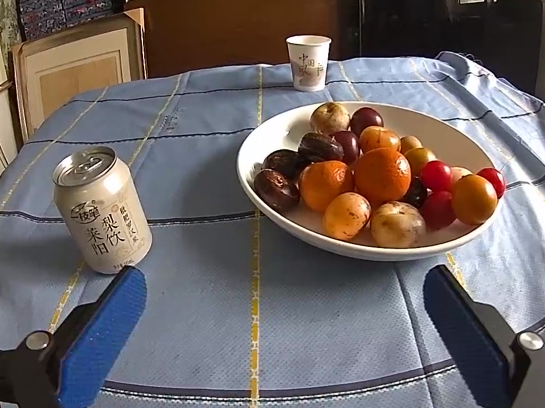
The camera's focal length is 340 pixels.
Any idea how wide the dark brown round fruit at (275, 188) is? The dark brown round fruit at (275, 188): about 2.8 cm.
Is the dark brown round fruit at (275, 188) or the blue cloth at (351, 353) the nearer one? Looks like the blue cloth.
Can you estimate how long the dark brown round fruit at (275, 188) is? Around 4.0 cm long.
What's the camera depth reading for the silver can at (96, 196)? About 20.9 cm.
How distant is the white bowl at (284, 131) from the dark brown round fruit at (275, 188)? My estimate is 13.0 cm.
